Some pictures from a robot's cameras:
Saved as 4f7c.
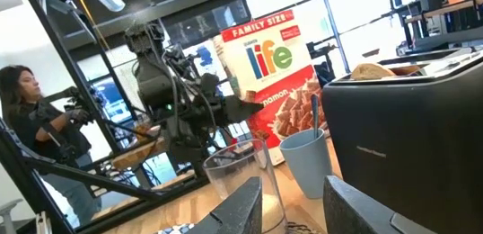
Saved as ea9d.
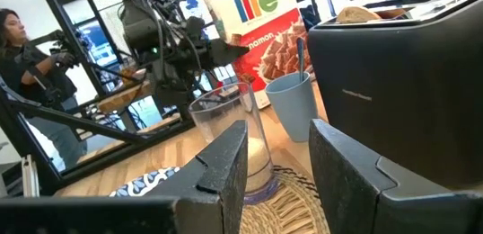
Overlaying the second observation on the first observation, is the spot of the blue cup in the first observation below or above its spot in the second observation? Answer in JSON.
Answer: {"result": "below"}
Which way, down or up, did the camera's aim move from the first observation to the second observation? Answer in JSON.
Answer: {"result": "down"}
